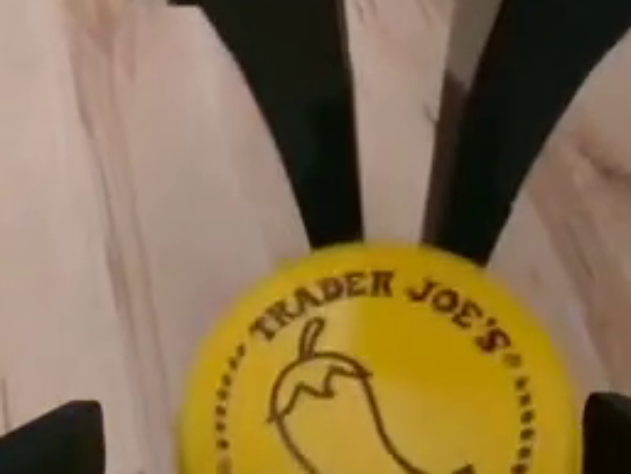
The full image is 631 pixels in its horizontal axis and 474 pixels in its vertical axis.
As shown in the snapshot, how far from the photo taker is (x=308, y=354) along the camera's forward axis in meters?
0.095

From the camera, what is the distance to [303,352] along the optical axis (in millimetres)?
95

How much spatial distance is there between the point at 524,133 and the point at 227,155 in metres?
0.134

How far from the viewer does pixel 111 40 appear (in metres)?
0.271

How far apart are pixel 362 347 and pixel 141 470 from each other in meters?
0.127

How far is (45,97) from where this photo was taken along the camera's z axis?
0.262 m

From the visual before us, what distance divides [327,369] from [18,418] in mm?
147

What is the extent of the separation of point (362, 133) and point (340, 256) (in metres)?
0.150

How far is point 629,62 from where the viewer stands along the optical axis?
248 mm

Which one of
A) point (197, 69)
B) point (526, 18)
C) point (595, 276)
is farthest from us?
point (197, 69)

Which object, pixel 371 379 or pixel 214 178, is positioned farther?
pixel 214 178

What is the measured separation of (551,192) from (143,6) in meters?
0.150

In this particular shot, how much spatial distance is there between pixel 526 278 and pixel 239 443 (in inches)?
5.58

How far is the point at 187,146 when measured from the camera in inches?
9.76

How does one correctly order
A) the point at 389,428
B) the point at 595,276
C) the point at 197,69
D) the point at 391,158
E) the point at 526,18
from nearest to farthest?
the point at 389,428
the point at 526,18
the point at 595,276
the point at 391,158
the point at 197,69

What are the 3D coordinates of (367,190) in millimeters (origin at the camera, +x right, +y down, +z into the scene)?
(15, -13, 236)

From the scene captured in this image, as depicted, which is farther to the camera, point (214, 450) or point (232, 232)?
point (232, 232)

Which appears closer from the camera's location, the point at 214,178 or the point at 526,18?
the point at 526,18

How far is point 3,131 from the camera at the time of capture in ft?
0.843

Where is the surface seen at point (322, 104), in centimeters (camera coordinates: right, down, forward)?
(0.1, -2.0, 12.5)

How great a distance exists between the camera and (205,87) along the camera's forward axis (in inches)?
10.15

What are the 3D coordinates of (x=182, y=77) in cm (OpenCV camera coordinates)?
(-4.3, -5.1, 26.1)

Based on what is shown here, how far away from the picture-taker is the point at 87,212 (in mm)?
240
